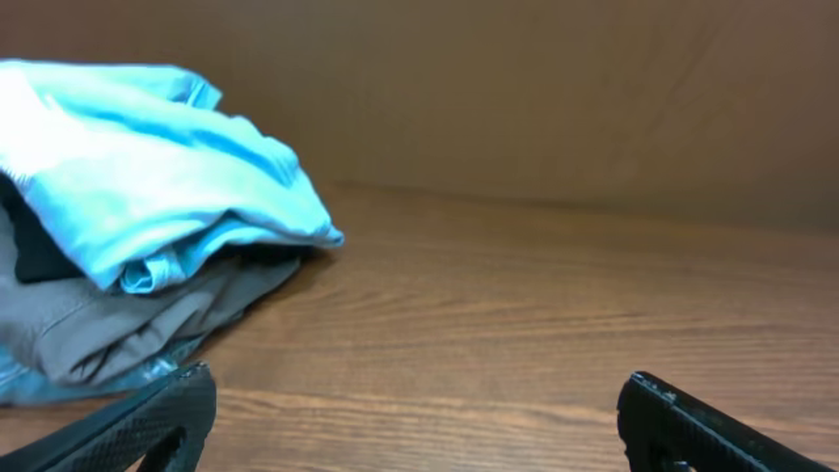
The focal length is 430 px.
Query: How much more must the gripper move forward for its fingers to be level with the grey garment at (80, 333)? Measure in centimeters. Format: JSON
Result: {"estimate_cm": 11.2}
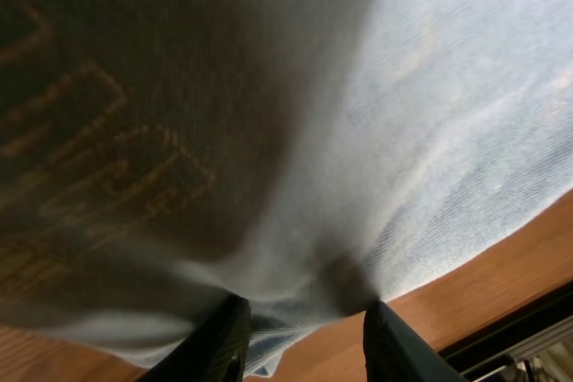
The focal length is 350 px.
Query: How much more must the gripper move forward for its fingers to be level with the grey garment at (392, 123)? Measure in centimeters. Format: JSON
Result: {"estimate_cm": 1.0}
